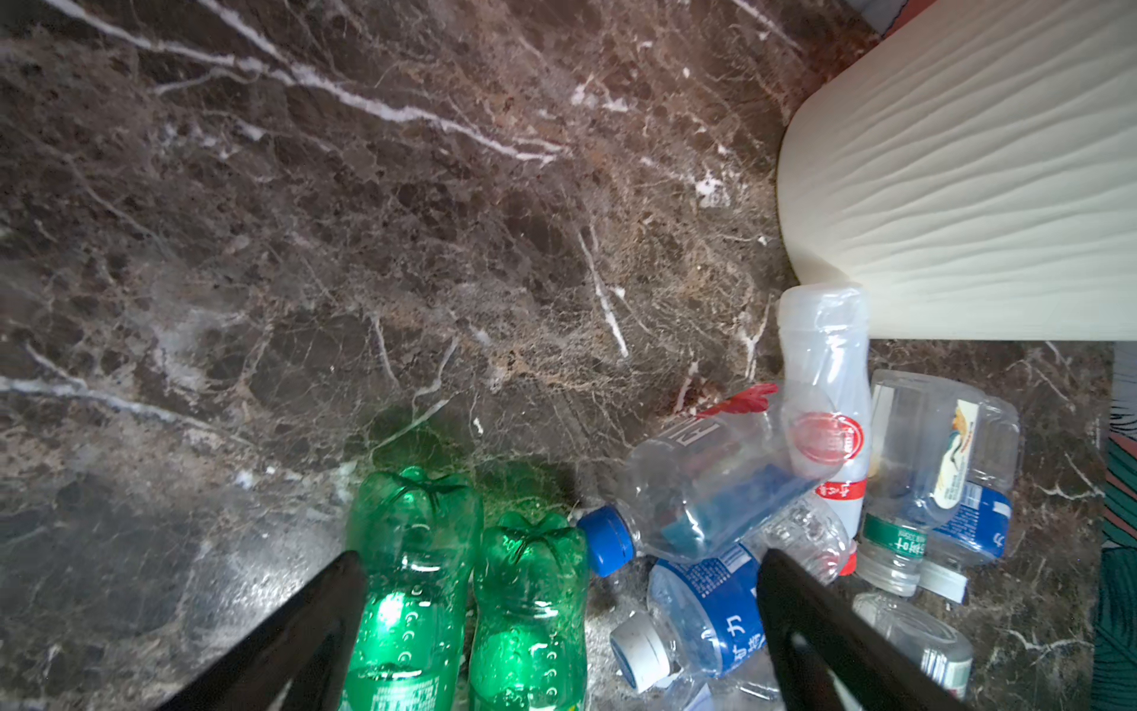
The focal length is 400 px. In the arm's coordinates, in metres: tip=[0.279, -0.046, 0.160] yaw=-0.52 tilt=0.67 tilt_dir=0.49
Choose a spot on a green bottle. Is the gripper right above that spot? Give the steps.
Green bottle: at (530, 573)
Where the gripper would land: (458, 460)
Gap right in the picture ≈ 0.027 m
Gap up in the picture ≈ -0.043 m
Picture right, in the arm's axes = (cos(yaw), sin(yaw)) = (cos(-0.52), sin(-0.52)) = (0.868, -0.497)
Picture up, in the arm's axes = (-sin(yaw), cos(yaw)) = (0.497, 0.868)
Move = gap right × picture right + gap up × picture up = 0.027 × (0.868, -0.497) + (-0.043) × (0.497, 0.868) = (0.002, -0.051) m
Goal = tip + move = (0.279, -0.046) + (0.002, -0.051) = (0.281, -0.097) m
Distance to move = √(0.002² + (-0.051)²) = 0.051 m
Lined up (within 0.02 m)? 0.051 ≥ 0.02, so no
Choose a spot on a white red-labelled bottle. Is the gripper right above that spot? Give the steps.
White red-labelled bottle: at (823, 312)
Where the gripper would land: (458, 460)
Gap right in the picture ≈ 0.234 m
Gap up in the picture ≈ 0.086 m
Picture right, in the arm's axes = (cos(yaw), sin(yaw)) = (cos(-0.52), sin(-0.52)) = (0.868, -0.497)
Picture up, in the arm's axes = (-sin(yaw), cos(yaw)) = (0.497, 0.868)
Move = gap right × picture right + gap up × picture up = 0.234 × (0.868, -0.497) + 0.086 × (0.497, 0.868) = (0.246, -0.042) m
Goal = tip + move = (0.279, -0.046) + (0.246, -0.042) = (0.525, -0.088) m
Distance to move = √(0.246² + (-0.042)²) = 0.250 m
Lined up (within 0.02 m)? 0.250 ≥ 0.02, so no
